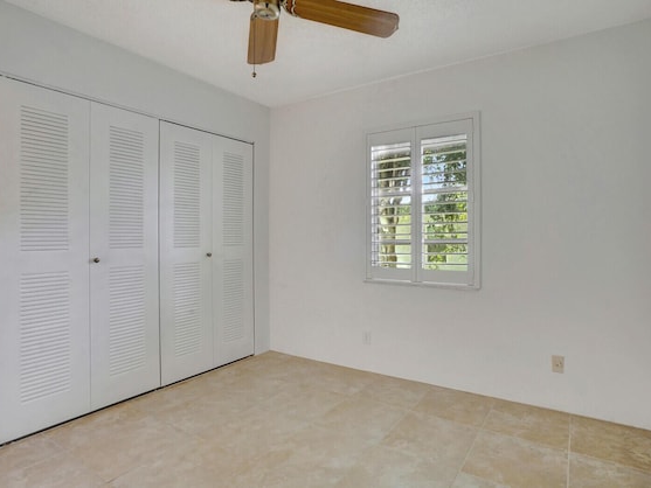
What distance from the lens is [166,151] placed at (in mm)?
3085

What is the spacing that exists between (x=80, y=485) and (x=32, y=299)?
3.62 feet

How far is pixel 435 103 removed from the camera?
9.82ft

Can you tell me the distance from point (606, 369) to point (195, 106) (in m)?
3.53

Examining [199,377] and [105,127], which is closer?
[105,127]

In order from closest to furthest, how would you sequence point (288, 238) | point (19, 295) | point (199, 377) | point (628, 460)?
point (628, 460)
point (19, 295)
point (199, 377)
point (288, 238)

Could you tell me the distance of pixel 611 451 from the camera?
2.04 metres

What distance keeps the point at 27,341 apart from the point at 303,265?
210 centimetres

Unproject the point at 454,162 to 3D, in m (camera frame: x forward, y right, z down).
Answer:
(2.87, 0.96, -0.60)

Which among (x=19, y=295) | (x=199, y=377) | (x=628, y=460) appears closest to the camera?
(x=628, y=460)

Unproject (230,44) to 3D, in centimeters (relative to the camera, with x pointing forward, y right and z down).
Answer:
(268, -63, -135)

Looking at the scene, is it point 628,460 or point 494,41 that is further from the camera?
point 494,41

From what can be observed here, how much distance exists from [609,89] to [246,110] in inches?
113

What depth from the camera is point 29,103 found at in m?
2.38

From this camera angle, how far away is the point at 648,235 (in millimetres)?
2236

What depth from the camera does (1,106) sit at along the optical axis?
227 cm

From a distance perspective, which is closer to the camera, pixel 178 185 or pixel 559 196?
pixel 559 196

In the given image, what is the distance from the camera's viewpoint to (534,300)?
2594 mm

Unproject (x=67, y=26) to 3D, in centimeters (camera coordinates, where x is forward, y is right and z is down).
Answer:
(253, -161, -136)

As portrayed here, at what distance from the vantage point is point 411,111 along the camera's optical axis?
10.2 ft

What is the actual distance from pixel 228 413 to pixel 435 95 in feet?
8.98

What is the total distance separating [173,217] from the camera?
314 centimetres

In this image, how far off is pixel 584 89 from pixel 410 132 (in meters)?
1.18
